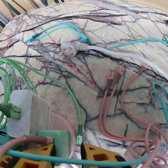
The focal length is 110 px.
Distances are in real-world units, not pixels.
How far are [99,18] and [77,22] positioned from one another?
0.180 ft

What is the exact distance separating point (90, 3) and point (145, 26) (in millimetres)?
167

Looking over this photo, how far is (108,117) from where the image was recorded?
158mm

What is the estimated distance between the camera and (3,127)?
9.5 cm

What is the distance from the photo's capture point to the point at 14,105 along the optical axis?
3.52 inches

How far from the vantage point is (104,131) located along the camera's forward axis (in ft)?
0.502

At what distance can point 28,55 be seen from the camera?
0.795 ft

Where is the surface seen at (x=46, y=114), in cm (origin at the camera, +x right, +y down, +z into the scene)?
(-4.4, 3.6, 12.2)

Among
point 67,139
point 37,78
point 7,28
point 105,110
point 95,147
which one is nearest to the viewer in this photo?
point 95,147

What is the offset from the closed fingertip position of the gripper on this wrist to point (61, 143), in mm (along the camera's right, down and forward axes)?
(-10, 8, 5)

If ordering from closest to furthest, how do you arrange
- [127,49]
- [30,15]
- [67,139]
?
[67,139]
[127,49]
[30,15]

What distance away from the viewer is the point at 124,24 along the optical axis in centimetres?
20.4

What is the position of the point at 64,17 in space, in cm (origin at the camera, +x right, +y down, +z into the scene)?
(-4.8, -18.4, 25.8)

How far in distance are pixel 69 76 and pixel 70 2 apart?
266 millimetres

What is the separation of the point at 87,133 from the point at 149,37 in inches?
8.67

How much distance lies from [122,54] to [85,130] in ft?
0.428

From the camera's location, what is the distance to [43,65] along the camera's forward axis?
21.9 centimetres

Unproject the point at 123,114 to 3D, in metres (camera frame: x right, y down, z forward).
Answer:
(0.061, 0.046, 0.154)

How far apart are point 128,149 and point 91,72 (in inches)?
5.57

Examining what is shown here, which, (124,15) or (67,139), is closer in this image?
(67,139)

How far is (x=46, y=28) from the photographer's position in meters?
0.261

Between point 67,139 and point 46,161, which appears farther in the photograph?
point 67,139

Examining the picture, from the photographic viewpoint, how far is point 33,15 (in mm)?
312

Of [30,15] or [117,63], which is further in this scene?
[30,15]

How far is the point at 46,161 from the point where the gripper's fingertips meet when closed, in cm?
3.7

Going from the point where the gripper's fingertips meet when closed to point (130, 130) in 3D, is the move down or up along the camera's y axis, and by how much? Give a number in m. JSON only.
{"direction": "down", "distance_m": 0.018}

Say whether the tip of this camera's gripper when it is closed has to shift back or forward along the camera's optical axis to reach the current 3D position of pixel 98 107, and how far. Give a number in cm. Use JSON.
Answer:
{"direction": "forward", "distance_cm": 7.8}
